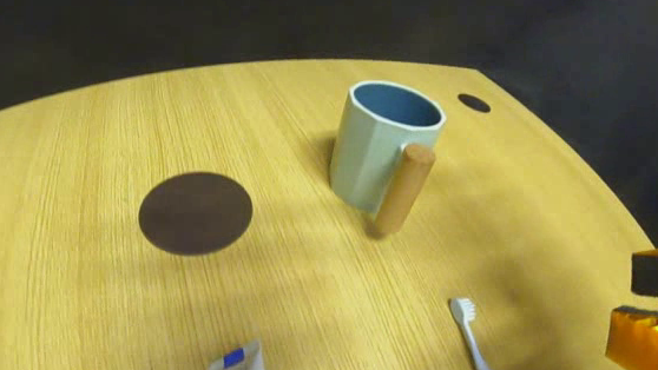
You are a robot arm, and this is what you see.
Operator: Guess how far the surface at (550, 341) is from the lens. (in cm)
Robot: Looks like 25.5 centimetres.
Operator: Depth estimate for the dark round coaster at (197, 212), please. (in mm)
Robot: That's 273 millimetres.
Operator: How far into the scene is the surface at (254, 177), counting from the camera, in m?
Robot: Looks like 0.314 metres.
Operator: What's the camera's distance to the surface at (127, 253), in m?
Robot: About 0.234 metres.
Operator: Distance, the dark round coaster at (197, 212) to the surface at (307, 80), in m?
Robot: Approximately 0.261 metres.
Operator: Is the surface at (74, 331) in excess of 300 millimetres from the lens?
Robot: No
